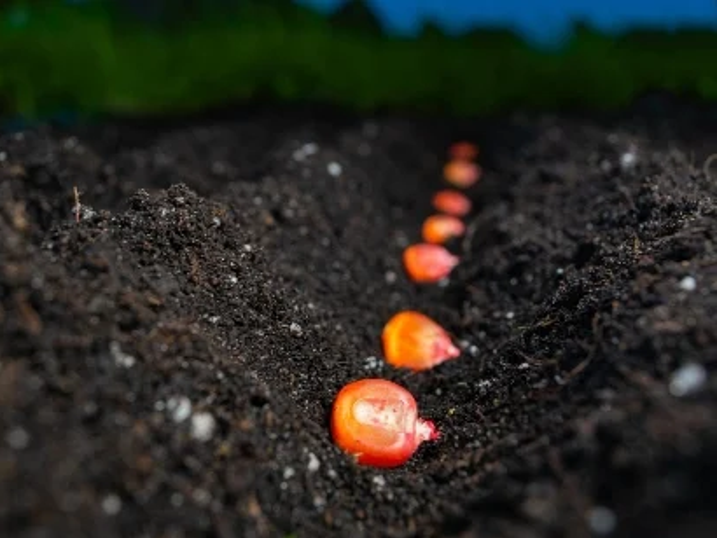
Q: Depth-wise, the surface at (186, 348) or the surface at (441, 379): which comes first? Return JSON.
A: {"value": "surface at (186, 348)"}
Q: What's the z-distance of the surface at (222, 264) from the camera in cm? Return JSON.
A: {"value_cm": 13.3}
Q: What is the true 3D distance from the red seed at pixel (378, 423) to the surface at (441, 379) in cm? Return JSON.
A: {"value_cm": 1.5}
